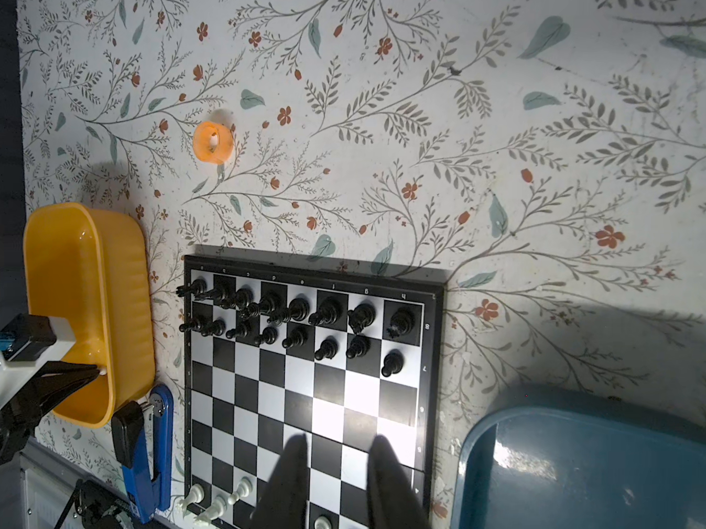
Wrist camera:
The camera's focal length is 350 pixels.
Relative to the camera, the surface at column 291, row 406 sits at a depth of 13.3 inches.
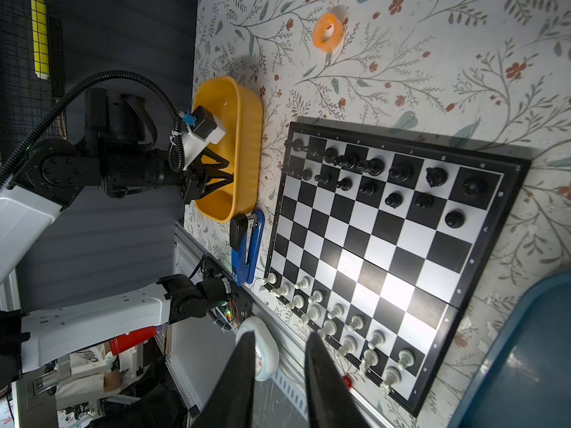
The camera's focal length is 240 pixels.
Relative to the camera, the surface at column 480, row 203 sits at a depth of 8.9 inches.
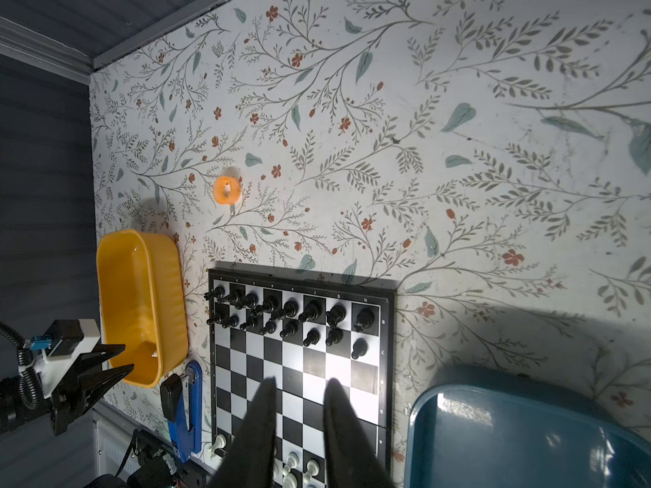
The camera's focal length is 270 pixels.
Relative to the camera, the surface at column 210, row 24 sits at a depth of 15.6 inches.
